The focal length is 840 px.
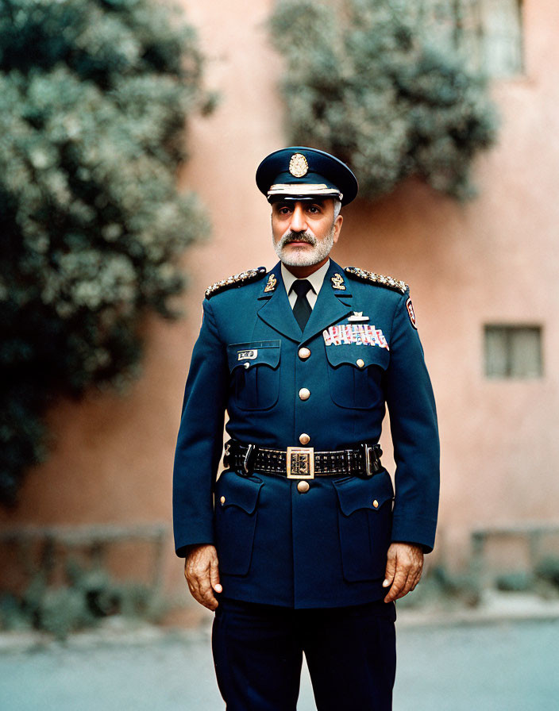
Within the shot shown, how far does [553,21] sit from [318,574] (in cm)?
699

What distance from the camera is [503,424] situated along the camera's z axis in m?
7.45

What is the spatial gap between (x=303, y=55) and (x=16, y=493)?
410cm

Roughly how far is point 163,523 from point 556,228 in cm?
439

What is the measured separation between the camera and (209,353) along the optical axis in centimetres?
243

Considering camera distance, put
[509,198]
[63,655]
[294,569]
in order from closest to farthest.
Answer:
1. [294,569]
2. [63,655]
3. [509,198]

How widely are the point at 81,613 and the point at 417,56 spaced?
196 inches

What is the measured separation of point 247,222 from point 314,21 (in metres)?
1.71

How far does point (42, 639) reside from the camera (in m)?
5.46

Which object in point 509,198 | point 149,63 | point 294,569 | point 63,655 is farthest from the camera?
point 509,198

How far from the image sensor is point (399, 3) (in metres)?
6.77

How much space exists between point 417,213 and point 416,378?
5285mm

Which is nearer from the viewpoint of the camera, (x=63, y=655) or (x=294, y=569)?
(x=294, y=569)

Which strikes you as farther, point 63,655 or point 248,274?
point 63,655

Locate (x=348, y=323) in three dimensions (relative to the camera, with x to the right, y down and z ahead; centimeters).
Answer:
(20, -9, 242)

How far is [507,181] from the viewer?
7.60 metres

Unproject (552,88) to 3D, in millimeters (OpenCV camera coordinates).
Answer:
(2480, -2430, 7645)

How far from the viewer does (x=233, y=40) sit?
7039mm

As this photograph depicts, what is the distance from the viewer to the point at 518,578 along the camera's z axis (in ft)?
22.8

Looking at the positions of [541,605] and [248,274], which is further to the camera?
[541,605]

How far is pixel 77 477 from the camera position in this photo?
6.66 metres

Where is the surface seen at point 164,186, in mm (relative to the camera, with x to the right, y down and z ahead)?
(-828, -1224, 6070)

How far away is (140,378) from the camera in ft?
22.1
